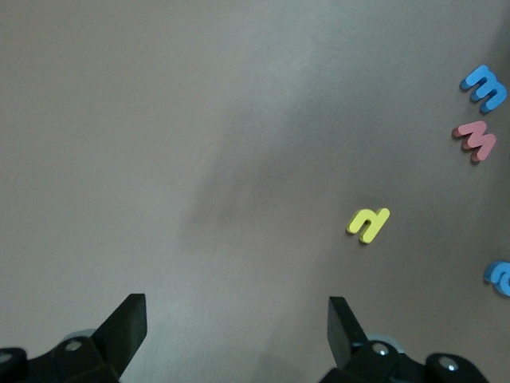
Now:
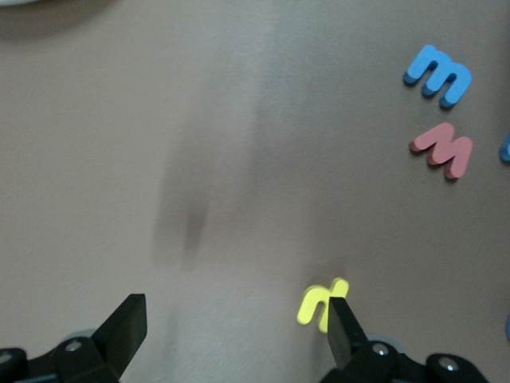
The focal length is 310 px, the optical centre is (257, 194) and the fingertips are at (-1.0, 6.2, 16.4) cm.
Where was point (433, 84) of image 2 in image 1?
[480, 93]
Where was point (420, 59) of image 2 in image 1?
[476, 73]
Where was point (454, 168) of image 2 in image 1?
[480, 153]
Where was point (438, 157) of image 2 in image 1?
[471, 143]
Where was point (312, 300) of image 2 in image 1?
[361, 217]
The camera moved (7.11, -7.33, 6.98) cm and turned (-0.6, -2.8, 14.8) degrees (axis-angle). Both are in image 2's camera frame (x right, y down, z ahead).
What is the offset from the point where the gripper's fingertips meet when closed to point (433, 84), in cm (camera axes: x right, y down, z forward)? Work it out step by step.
Match in image 1: (480, 93)
Lens distortion: small
With the camera's turn undone = (480, 93) rotated by (0.6, 2.8, -14.8) degrees = (469, 28)
Parallax in y = 28 - 84 = -56 px
Pixels from centre = 28 - 194 = -166 px
Depth = (focal length × move down - pixels from centre × move ahead) / parallax = (310 × (-7.33) - (-166) × 6.98) / (-56) = (-2272.3 - (-1158.68)) / (-56) = -1113.62 / (-56) = 19.9 cm
Right of the camera ≈ 11.5 cm
Down from the camera ≈ -7.2 cm
Offset = (right, down, depth) - fingertips = (11.5, -7.2, 19.9) - (-1.0, 6.2, 16.4) = (12.5, -13.4, 3.5) cm
Between the fingers? no
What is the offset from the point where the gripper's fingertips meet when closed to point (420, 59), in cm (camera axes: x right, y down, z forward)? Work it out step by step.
Match in image 1: (476, 73)
Lens distortion: small
With the camera's turn undone = (476, 73) rotated by (0.6, 2.8, -14.8) degrees = (460, 9)
Parallax in y = 9 - 59 = -50 px
Pixels from centre = 9 - 194 = -185 px
Depth = (focal length × move down - pixels from centre × move ahead) / parallax = (310 × (-7.33) - (-185) × 6.98) / (-50) = (-2272.3 - (-1291.3)) / (-50) = -981 / (-50) = 19.6 cm
Right of the camera ≈ 10.4 cm
Down from the camera ≈ -8.7 cm
Offset = (right, down, depth) - fingertips = (10.4, -8.7, 19.6) - (-1.0, 6.2, 16.4) = (11.4, -14.9, 3.2) cm
Between the fingers? no
